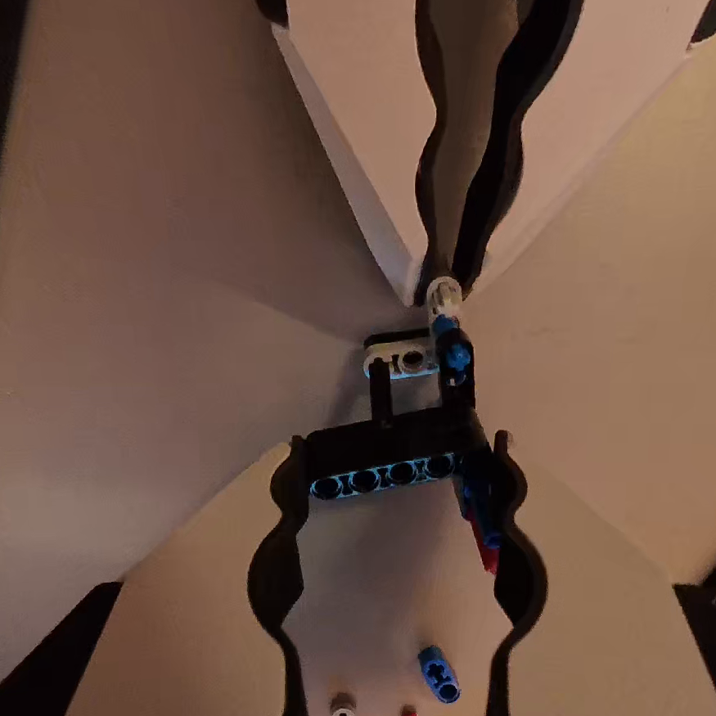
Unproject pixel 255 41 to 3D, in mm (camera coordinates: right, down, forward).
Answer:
(-22, -67, 169)

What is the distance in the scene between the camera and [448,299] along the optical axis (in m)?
0.143

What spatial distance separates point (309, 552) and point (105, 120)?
4.42 inches

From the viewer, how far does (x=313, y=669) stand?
17.4cm

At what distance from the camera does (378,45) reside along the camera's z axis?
0.108m

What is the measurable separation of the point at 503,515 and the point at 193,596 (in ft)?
0.209

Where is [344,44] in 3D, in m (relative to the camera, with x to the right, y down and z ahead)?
(-0.001, -0.043, 0.108)

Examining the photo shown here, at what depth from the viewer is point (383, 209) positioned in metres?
0.129

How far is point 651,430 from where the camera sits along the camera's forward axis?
17.3cm

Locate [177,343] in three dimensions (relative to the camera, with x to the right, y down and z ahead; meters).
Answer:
(-0.044, -0.001, 0.171)

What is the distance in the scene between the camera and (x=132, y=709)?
0.068 metres

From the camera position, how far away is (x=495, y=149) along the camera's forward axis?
130 mm

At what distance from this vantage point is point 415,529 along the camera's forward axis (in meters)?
0.173

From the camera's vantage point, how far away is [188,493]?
0.172 meters
